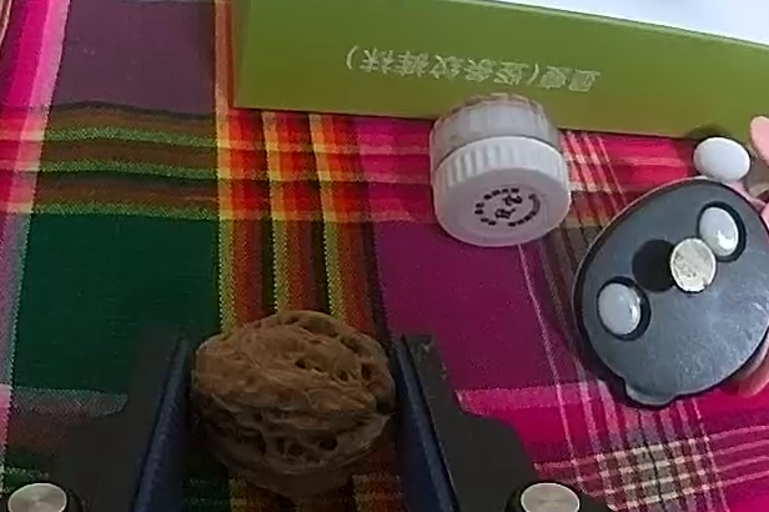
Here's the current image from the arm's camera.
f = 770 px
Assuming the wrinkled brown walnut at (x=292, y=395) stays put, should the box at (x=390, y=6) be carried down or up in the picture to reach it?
down
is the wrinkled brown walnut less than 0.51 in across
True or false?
False.
